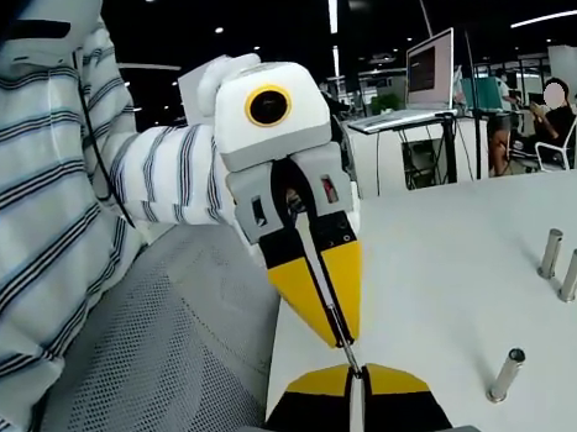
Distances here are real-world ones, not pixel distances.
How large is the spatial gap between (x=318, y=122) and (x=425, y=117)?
1.798ft

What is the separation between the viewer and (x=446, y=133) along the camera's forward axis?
0.737m

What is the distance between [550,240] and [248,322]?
0.398 m

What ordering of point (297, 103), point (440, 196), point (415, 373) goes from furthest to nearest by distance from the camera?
point (440, 196), point (415, 373), point (297, 103)

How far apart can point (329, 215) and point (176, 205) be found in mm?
199

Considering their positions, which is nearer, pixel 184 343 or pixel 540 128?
pixel 184 343

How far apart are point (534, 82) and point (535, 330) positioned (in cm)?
588.7

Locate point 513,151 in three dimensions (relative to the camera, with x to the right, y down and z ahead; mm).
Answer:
(1797, -630, 1538)

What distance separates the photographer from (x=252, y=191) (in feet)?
0.550

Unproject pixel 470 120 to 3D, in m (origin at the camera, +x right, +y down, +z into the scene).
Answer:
(1.345, -0.810, 1.588)

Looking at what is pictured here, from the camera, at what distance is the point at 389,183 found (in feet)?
6.797

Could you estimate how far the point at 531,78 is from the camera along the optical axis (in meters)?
2.913

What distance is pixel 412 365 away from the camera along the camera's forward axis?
0.630 feet

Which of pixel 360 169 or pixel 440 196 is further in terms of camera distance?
pixel 360 169

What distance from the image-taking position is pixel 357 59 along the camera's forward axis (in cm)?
446.0

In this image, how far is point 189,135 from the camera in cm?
26.8

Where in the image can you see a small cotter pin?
[349,354]

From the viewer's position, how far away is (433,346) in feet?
0.663
